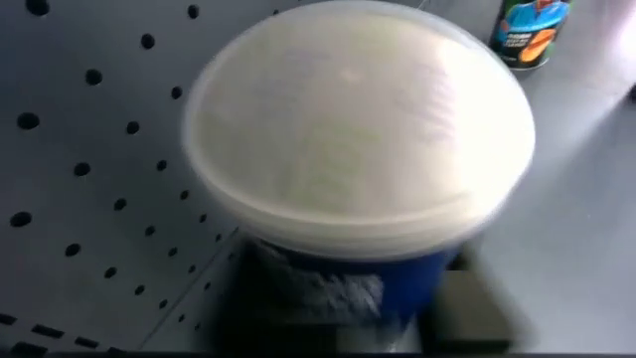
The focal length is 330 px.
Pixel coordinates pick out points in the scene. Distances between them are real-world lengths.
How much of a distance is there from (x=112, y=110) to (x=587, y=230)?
0.33m

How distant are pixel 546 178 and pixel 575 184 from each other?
0.074ft

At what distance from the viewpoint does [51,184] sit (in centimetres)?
14.3

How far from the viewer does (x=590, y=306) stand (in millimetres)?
221

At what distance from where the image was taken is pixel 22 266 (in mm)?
145

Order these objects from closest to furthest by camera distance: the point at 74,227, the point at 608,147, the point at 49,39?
the point at 49,39 → the point at 74,227 → the point at 608,147

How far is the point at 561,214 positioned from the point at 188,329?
0.31 m

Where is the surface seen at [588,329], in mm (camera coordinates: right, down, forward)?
(180, 96, 213)

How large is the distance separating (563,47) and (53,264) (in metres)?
0.54

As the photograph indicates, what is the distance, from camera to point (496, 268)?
248mm

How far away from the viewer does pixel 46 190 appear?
5.60 inches

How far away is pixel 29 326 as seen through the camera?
0.517 feet

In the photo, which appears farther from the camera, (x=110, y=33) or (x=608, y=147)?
(x=608, y=147)

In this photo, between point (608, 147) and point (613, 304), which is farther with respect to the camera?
point (608, 147)

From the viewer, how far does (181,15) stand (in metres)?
0.16

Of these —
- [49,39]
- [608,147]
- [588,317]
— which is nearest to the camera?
[49,39]

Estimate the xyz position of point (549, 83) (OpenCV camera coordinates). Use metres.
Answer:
(0.265, -0.114, 0.367)

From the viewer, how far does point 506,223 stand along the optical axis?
10.60 inches

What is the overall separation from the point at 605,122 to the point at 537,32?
112mm

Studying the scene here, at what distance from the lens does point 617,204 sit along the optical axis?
26.3 cm

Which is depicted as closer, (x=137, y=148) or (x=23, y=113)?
(x=23, y=113)

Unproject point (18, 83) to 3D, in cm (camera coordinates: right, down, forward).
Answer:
(-11.2, -3.8, 12.2)

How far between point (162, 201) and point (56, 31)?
0.318ft
